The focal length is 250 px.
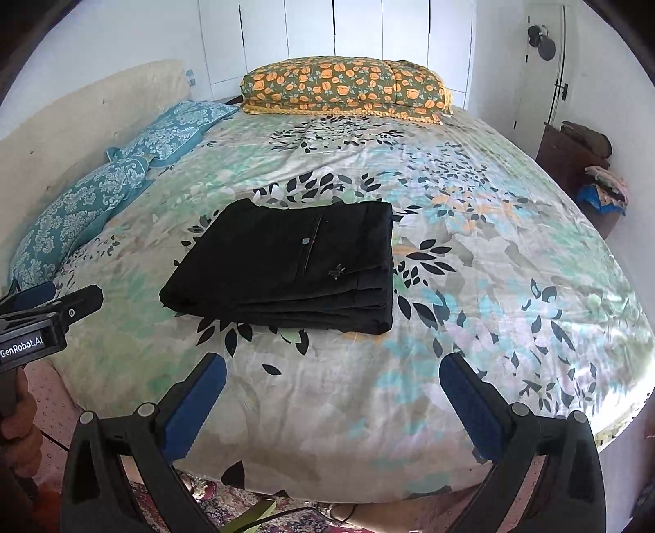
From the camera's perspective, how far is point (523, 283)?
32.2cm

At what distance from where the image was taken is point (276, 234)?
0.36 meters

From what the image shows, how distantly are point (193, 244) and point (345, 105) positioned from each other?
898mm

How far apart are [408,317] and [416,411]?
4.65 inches

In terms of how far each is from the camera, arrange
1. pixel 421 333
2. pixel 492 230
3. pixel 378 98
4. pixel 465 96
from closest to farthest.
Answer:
1. pixel 421 333
2. pixel 492 230
3. pixel 378 98
4. pixel 465 96

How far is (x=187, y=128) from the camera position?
83.9 cm

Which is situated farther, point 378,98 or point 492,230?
point 378,98

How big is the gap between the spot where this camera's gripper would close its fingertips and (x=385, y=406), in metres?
0.14

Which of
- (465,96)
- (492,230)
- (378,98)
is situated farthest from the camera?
(465,96)

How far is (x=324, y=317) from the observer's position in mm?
291

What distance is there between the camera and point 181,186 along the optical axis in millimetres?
596

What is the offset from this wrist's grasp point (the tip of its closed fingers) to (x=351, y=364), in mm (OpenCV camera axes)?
(22, 53, 134)

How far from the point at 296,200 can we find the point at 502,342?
450mm

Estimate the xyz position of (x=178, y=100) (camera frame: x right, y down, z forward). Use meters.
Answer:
(-0.968, -1.151, 1.065)

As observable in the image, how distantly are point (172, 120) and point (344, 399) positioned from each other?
1319 mm

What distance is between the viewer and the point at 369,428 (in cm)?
21.2

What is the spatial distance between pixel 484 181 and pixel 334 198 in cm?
40.3

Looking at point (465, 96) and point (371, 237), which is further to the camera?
point (465, 96)

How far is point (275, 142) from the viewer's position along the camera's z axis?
0.76m

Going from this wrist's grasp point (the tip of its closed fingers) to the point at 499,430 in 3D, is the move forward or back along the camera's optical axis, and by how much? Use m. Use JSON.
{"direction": "back", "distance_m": 0.074}

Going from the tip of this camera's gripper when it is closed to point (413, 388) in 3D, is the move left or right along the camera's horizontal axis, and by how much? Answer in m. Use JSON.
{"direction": "right", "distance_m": 0.084}

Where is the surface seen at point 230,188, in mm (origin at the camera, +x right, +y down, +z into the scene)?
(-249, -232, 559)

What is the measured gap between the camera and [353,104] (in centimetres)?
88.8

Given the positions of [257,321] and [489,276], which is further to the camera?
[489,276]

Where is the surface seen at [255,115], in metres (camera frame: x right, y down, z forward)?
(-0.387, -0.850, 1.045)

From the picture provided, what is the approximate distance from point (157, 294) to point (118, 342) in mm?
109

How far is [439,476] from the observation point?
6.94 inches
